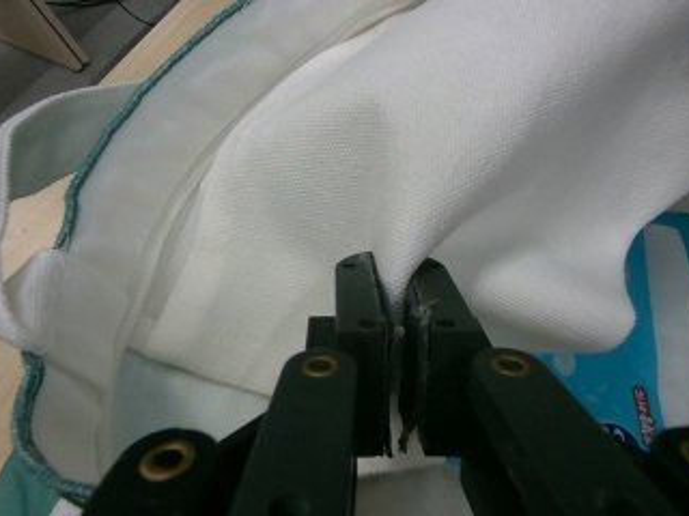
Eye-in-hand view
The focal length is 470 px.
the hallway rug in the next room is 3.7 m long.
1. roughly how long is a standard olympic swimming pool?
about 50 metres
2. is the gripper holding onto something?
yes, it's pinching a fold of fabric between its jaws.
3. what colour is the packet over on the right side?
it's mostly bright blue.
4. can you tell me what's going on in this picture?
a black two-fingered gripper is pinching a piece of white fabric with teal stitched edging, with a blue packet partly visible beside it on a light wooden surface.
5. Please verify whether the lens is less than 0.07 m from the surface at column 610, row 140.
Nope
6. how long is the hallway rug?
3.7 m
